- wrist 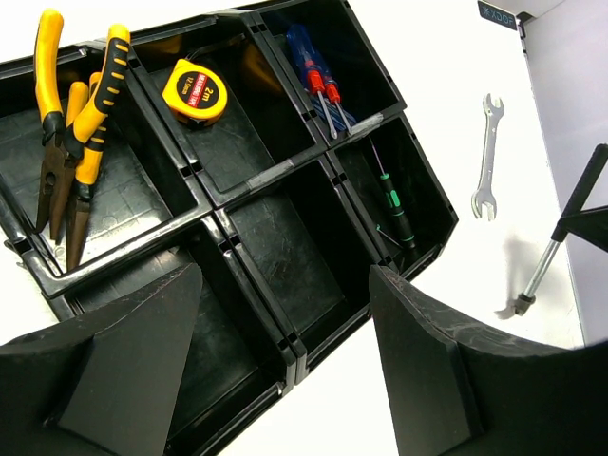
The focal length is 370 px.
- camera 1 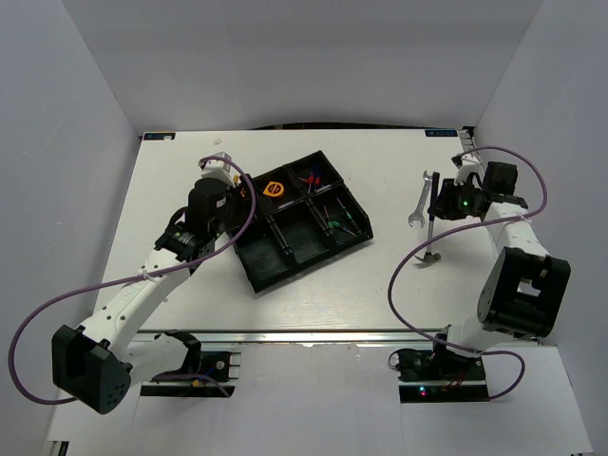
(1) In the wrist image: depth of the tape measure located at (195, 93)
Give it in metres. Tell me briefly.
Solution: 0.349 meters.
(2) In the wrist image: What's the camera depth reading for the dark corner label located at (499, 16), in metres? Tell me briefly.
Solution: It's roughly 0.674 meters from the lens.
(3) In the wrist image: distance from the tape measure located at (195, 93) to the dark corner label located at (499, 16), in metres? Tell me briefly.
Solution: Looks like 0.626 meters.
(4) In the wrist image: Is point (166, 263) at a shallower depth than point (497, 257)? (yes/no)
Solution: Yes
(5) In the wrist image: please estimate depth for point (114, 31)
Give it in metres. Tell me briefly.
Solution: About 0.244 meters from the camera.
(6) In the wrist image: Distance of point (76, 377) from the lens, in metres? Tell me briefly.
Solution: Close to 0.069 meters.
